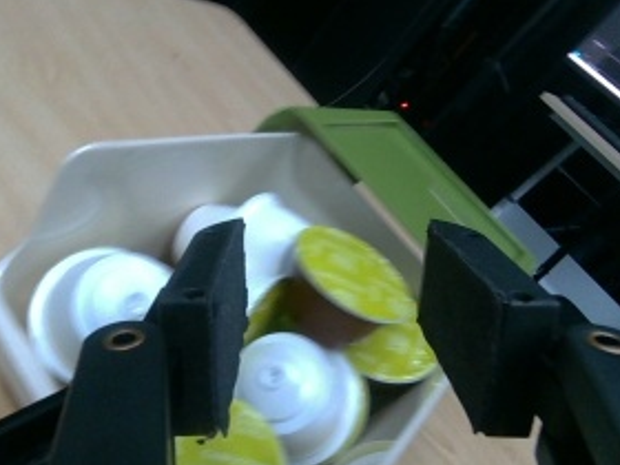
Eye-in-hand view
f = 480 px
What's the camera depth reading for the spot at pixel (346,260)? Reply in plain English.
=> Maybe 0.192 meters.
Camera-wise, the spot at pixel (598,180) or the spot at pixel (353,116), which is closer? Reply in plain English.
=> The spot at pixel (353,116), it seems.
What distance separates the spot at pixel (541,238) from the camera? Reply in plain English.
=> Estimated at 1.766 meters.
So which is further, the spot at pixel (333,393) or the spot at pixel (366,21)? Reply in plain English.
=> The spot at pixel (366,21) lies farther out.
What's the range from the camera to the spot at pixel (138,56)? Reply in plain English.
=> Roughly 0.447 meters from the viewpoint.
If I drew a straight line from the spot at pixel (353,116) to the spot at pixel (333,393), how long would it be? Reply in plain English.
=> Around 0.165 meters.
